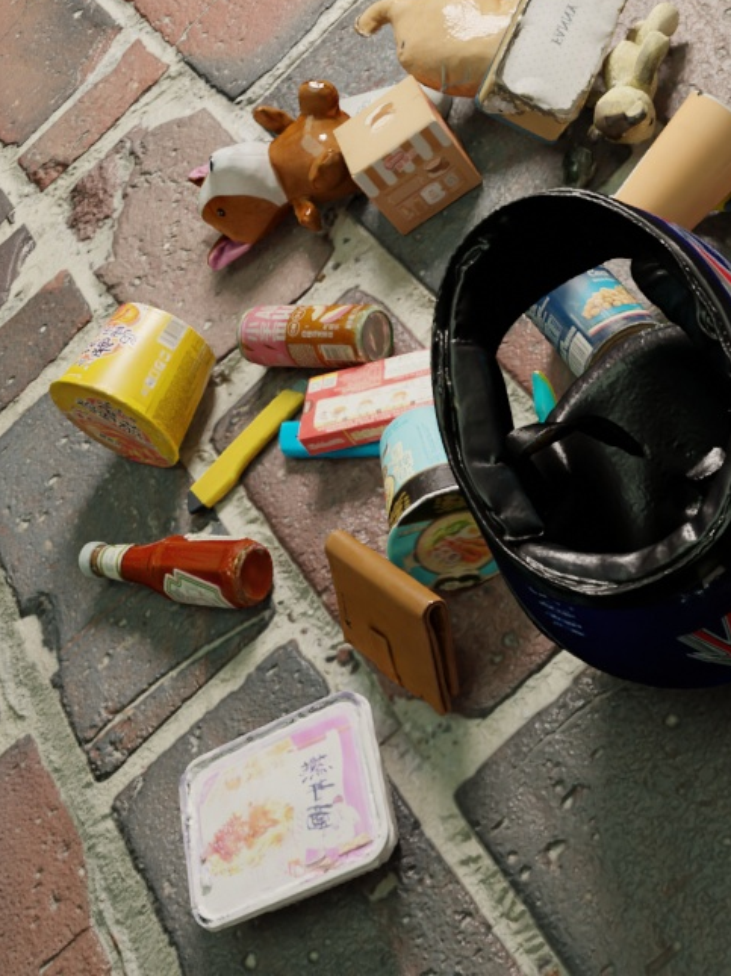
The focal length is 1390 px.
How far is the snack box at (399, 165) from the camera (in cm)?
129.8
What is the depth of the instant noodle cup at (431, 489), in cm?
109.0
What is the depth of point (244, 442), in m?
1.275
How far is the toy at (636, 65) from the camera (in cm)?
121.2
